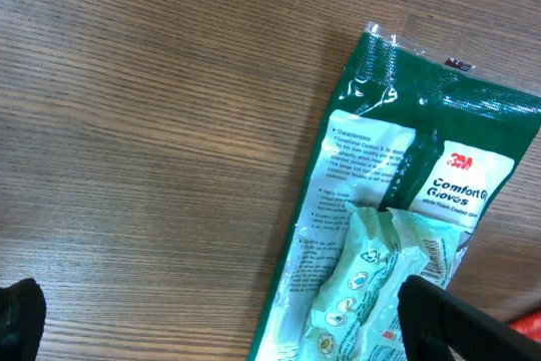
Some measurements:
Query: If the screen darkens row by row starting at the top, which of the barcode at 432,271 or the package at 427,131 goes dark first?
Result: the package
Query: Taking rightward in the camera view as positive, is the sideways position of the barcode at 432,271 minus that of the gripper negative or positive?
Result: positive
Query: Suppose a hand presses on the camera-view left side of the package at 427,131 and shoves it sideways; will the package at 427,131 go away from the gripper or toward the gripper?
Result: away from the gripper
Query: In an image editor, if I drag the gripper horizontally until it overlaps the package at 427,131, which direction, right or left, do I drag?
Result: right
